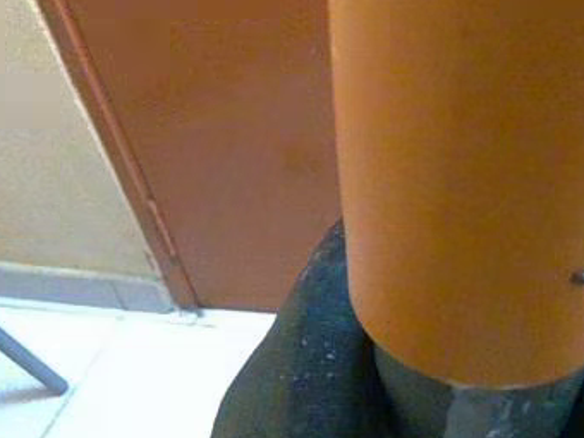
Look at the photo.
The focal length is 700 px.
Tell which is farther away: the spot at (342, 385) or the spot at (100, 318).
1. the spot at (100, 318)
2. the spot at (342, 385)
1
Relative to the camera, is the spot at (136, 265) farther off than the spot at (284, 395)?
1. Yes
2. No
1
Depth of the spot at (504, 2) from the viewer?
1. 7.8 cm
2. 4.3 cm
2
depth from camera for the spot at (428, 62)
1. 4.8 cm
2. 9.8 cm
1
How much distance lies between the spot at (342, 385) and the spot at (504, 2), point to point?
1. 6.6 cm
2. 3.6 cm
2
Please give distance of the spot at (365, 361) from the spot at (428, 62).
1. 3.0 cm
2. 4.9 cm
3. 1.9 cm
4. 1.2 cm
1
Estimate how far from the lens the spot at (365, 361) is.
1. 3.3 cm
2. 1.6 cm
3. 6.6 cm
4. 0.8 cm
3
